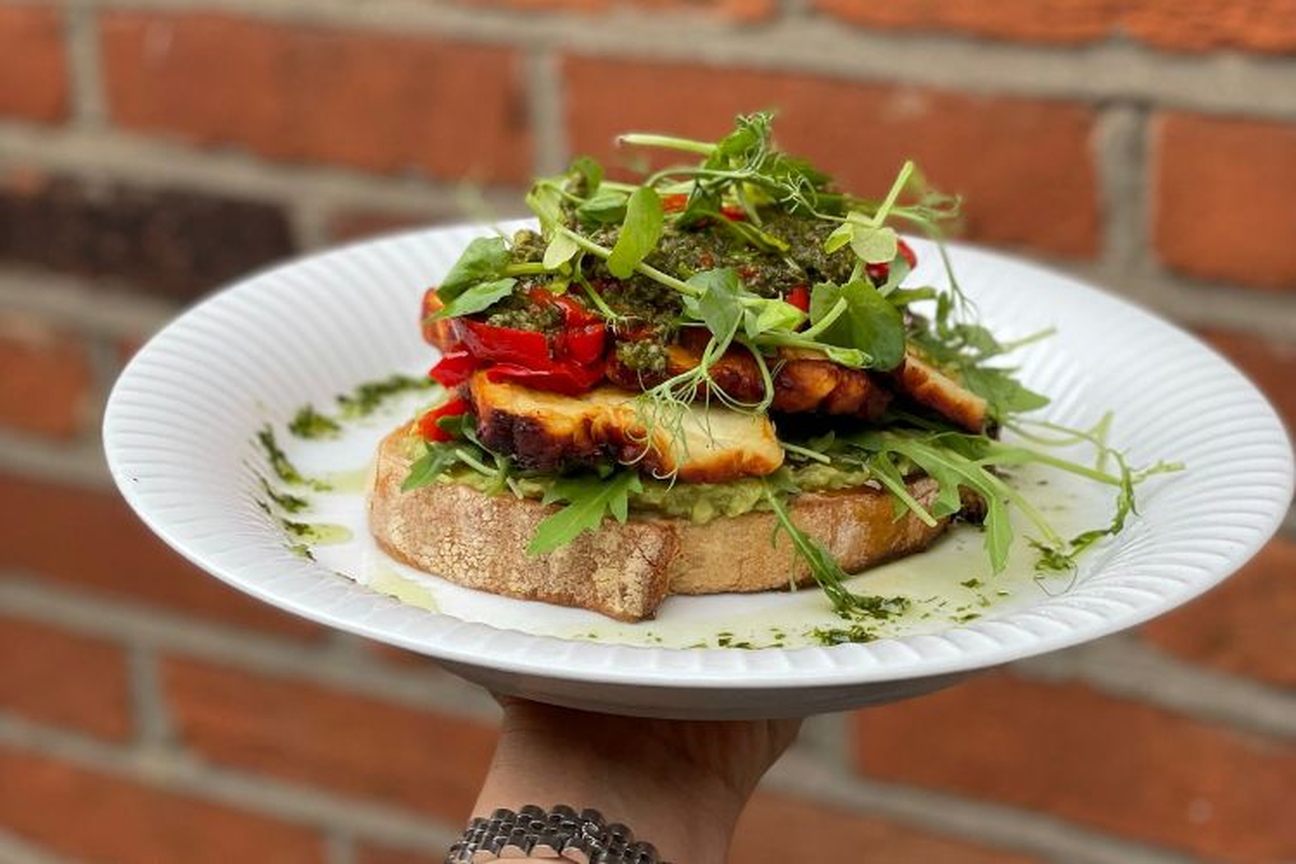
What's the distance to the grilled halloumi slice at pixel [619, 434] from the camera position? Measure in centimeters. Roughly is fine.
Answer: The camera is 60 cm from the grilled halloumi slice at pixel [619, 434].
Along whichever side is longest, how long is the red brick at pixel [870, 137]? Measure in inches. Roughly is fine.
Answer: I make the red brick at pixel [870, 137] about 7 in.
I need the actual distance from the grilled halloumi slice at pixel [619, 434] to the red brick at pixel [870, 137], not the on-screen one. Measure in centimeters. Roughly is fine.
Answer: I'd say 30 cm.
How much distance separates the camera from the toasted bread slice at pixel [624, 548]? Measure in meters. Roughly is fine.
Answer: The depth is 0.60 m.
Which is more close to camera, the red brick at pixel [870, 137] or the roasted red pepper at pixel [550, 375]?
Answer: The closer one is the roasted red pepper.
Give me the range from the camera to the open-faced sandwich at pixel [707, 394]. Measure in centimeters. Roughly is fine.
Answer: It's roughly 60 cm from the lens.
